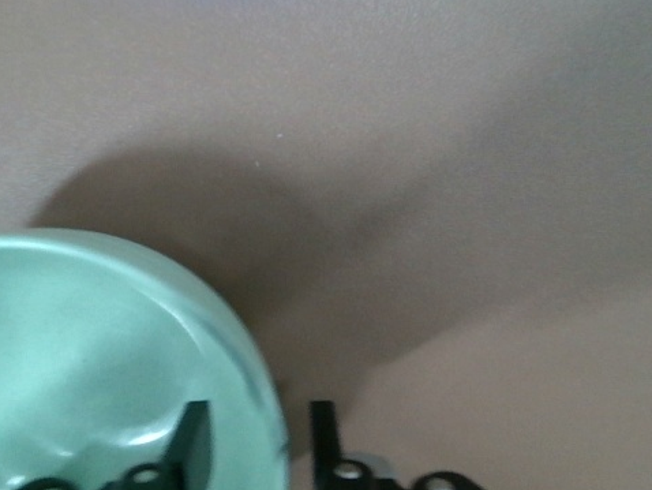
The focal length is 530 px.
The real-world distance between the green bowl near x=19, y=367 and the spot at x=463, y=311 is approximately 16.1 cm.
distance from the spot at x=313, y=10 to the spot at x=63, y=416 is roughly 16.9 cm
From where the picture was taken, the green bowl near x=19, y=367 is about 18.4 cm away.
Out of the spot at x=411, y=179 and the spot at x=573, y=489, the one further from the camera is the spot at x=573, y=489.
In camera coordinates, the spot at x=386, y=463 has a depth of 20.5 cm.
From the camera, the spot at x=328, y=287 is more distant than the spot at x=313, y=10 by 2.9 cm.
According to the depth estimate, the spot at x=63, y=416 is 19.2 cm from the camera.
